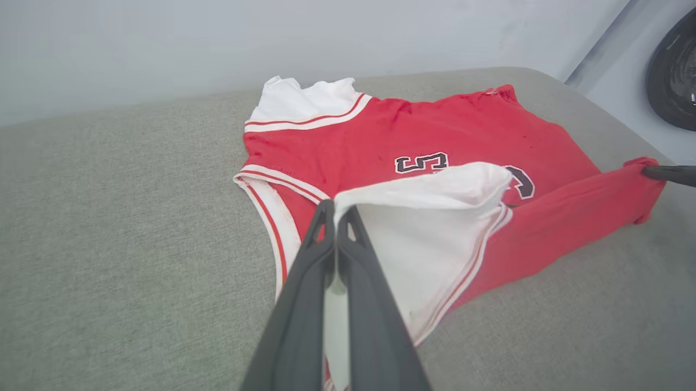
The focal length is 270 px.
Question: Of the spot at pixel x=580, y=328 and the pale wall at pixel x=217, y=43, which lies nearer to the camera? Reply in plain English.
Answer: Comparing the spot at pixel x=580, y=328 with the pale wall at pixel x=217, y=43, the nearer to the camera is the spot at pixel x=580, y=328.

Question: Guess how far the spot at pixel x=197, y=206 is from the lens. (in centimeters) Reply in plain English.
Answer: The camera sees the spot at pixel x=197, y=206 at a depth of 23.0 cm.

Question: Which is closer to where the photo was taken from, the spot at pixel x=255, y=107 or the spot at pixel x=371, y=82? Reply in plain English.
Answer: Between the spot at pixel x=255, y=107 and the spot at pixel x=371, y=82, the one more in the foreground is the spot at pixel x=255, y=107.

Question: Which one is farther, camera-wise: the spot at pixel x=180, y=300 or the spot at pixel x=491, y=280? Reply in plain English.
Answer: Ranking the spot at pixel x=180, y=300 and the spot at pixel x=491, y=280 by depth, the farther comes out as the spot at pixel x=491, y=280.

Question: What is the distance between the camera and the spot at pixel x=319, y=124 in centimeters? Reply in plain English.
Answer: From the lens, the spot at pixel x=319, y=124 is about 31.4 cm away.

Question: How far is it from the pale wall at pixel x=217, y=43 over to the spot at pixel x=371, y=82 in centimeters? Reply in plain English.
Answer: In the real scene, the pale wall at pixel x=217, y=43 and the spot at pixel x=371, y=82 are separated by 28.6 cm, point to point.

Question: Estimate the true distance between the spot at pixel x=580, y=328 and the spot at pixel x=255, y=107. (in centimeters) Reply in plain English.
Answer: The distance of the spot at pixel x=580, y=328 from the spot at pixel x=255, y=107 is about 39.5 cm.

